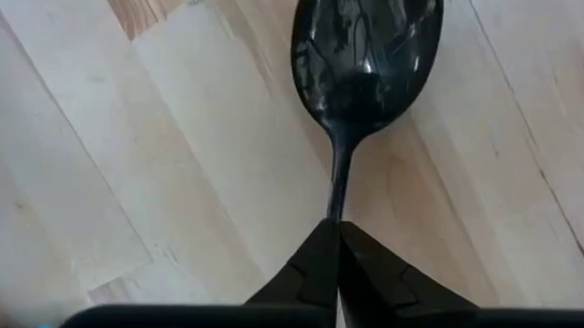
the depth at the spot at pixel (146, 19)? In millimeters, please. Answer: 132
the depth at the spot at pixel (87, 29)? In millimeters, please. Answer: 139
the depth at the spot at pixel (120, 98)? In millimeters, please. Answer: 142
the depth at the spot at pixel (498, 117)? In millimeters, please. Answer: 111
